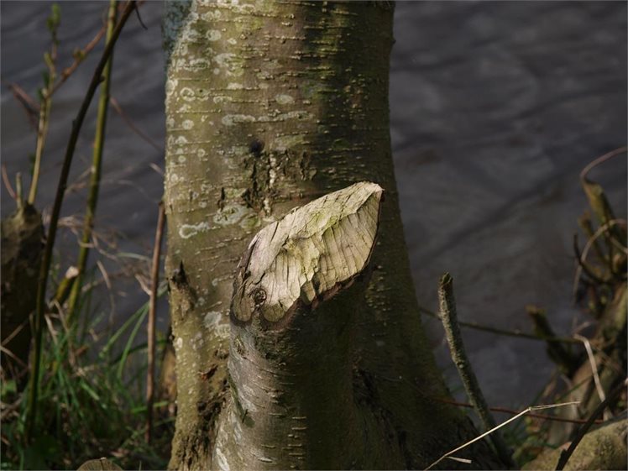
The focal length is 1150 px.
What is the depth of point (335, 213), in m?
0.91
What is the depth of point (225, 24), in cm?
120.4
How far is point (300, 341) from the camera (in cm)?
91.8
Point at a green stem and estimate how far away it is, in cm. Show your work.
Location: (467, 365)
Endpoints: (440, 279), (510, 468)
Span in pixels = √((510 − 440)² + (468 − 279)²) = 202 px
Physical span ≈ 19.4 cm
Distance from the camera = focal length × physical span ÷ span in pixels = 1150 × 19.4 ÷ 202 = 110.4 cm
